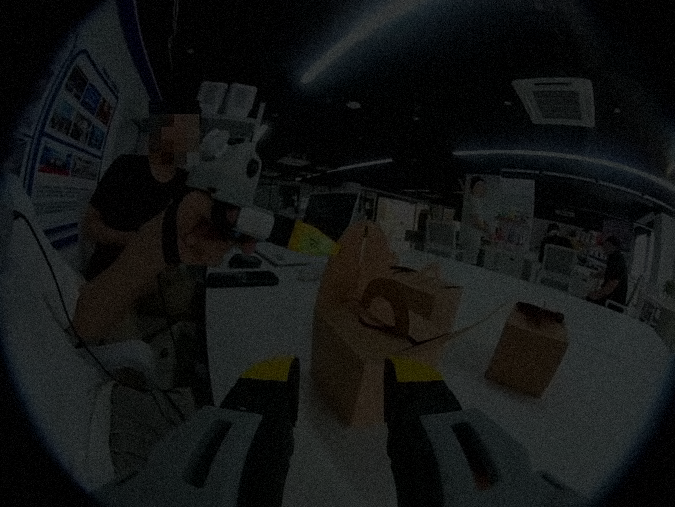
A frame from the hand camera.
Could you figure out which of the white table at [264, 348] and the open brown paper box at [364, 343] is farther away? white table
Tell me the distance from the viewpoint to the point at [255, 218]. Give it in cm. 18.1
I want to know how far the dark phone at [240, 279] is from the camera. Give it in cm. 47.2
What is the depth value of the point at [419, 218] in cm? 531.1
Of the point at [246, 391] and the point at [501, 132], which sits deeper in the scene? point at [501, 132]
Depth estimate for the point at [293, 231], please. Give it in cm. 19.2
